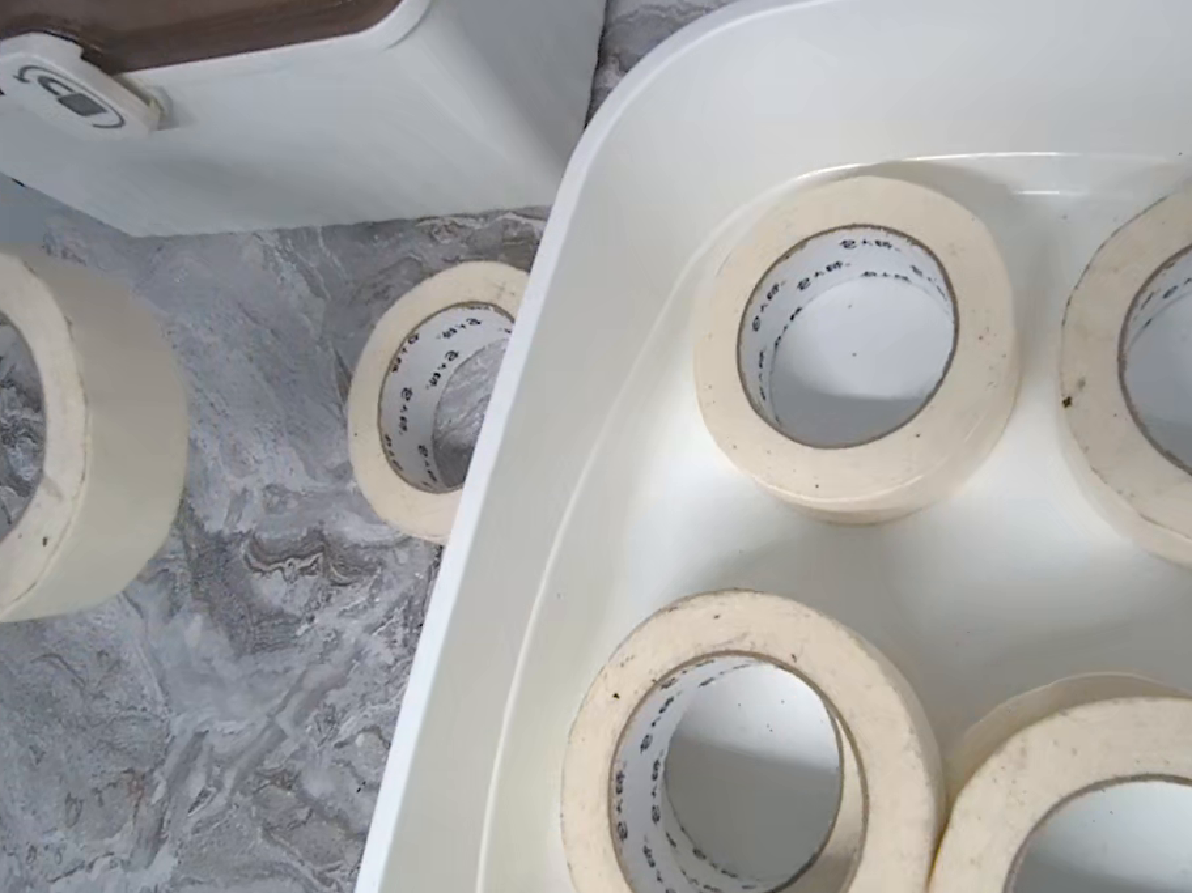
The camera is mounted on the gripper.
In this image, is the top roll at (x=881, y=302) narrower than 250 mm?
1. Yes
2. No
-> 1
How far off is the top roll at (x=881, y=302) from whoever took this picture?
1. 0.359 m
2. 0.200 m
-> 1
